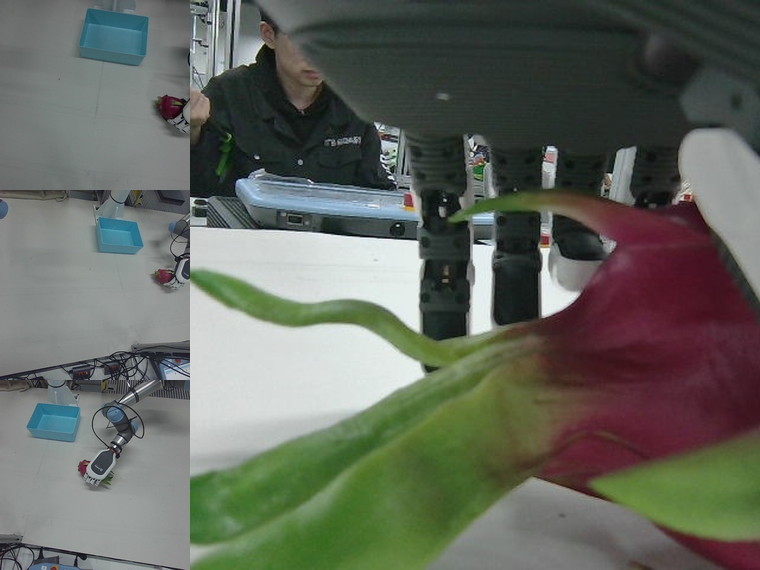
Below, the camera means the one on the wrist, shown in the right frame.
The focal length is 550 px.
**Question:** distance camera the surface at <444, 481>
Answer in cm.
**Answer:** 10.9 centimeters

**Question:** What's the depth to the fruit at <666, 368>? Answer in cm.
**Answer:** 11.3 centimeters

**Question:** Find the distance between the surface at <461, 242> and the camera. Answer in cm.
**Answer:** 14.6 centimeters

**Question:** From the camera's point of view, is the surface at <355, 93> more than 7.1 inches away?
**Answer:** No

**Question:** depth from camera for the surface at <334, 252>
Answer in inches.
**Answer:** 18.7 inches

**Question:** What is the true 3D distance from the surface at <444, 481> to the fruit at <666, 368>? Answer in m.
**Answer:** 0.051 meters

